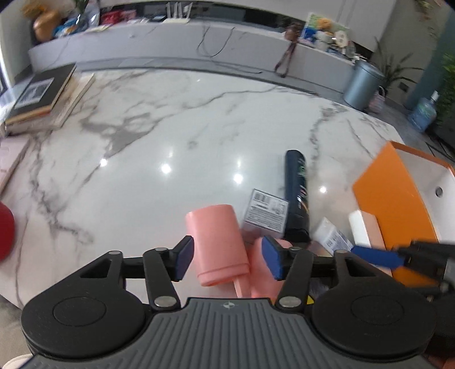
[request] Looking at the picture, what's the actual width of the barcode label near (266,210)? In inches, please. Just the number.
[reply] 1.7
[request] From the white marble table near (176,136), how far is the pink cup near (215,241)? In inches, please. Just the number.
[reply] 8.5
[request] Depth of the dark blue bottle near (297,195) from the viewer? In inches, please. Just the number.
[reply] 10.3
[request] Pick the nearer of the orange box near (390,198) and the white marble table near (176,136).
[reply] orange box
